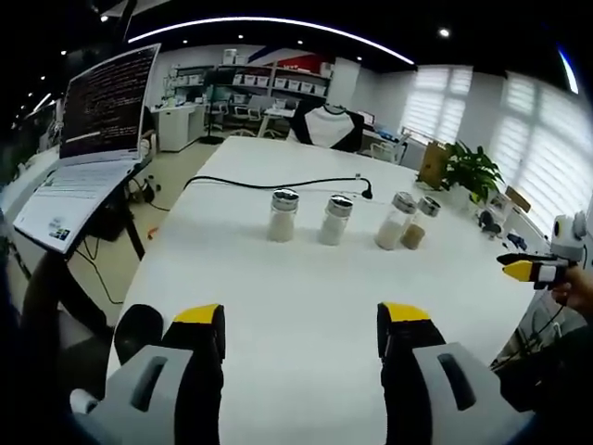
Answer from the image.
Q1. If x-coordinates increased from the right edge toward the left edge, would the small seasoning bottle at (284, 198) have a lower x-coordinate than the jar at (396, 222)?
A1. No

Q2. To approach the jar from the side facing the small seasoning bottle at (284, 198), do I come in from the right or left, in the camera view?
A2. Left

Q3. With a depth crop keeping only points farther than some threshold, which of the small seasoning bottle at (284, 198) or the potted plant could be kept while the other is removed?
A3. The potted plant

Q4. Stretching a string straight from the camera to each, which of the small seasoning bottle at (284, 198) or the potted plant needs more string?
A4. The potted plant

